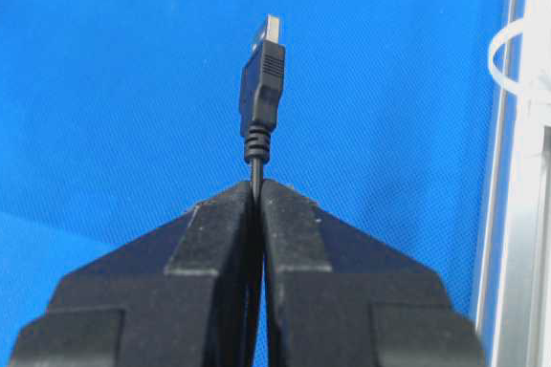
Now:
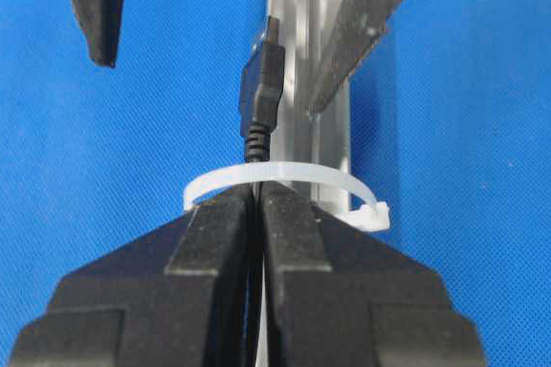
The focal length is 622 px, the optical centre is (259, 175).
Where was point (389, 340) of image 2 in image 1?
on the gripper
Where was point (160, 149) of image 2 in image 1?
[410, 32]
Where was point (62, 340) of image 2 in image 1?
on the gripper
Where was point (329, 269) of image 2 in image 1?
on the gripper
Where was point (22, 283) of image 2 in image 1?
[290, 119]
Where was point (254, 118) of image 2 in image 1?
moved
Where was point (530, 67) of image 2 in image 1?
out of view
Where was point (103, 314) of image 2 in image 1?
on the gripper
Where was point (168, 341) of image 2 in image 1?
on the gripper
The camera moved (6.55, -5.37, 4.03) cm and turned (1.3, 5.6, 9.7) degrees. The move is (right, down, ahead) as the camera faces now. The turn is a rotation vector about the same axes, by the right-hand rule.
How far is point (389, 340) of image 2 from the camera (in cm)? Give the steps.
Match in image 1: it moves with the camera, so can't triangulate
Depth ≈ 7.8 cm
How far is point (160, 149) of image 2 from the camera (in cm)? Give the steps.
Match in image 1: (410, 32)
Lens distortion: small
Without the rotation = (410, 32) rotated by (-1.3, -5.6, -9.7) degrees = (322, 31)
Disparity in x = 322 - 160 = 162 px
Pixels from centre = 322 - 259 = 63 px
Depth = (focal length * move right - pixels from centre * move ahead) / disparity = (622 * 6.55 - 63 * 4.03) / 162 = (4074.1 - 253.89) / 162 = 3820.21 / 162 = 23.6 cm
